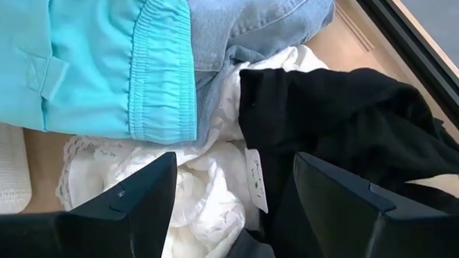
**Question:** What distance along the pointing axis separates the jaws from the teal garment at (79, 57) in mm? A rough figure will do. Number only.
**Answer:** 77

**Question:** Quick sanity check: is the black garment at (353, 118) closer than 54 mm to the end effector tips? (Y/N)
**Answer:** N

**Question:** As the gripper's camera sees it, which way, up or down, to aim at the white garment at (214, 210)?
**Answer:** down

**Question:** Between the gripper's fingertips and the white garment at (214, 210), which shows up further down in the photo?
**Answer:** the white garment at (214, 210)

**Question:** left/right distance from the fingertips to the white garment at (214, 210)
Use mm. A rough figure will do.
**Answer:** left by 12

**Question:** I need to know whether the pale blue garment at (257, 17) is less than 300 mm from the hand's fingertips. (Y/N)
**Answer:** Y

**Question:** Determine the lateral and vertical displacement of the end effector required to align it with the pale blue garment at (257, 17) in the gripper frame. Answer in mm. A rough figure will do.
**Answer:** right by 23 / up by 62

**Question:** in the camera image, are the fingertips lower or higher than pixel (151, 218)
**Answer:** higher

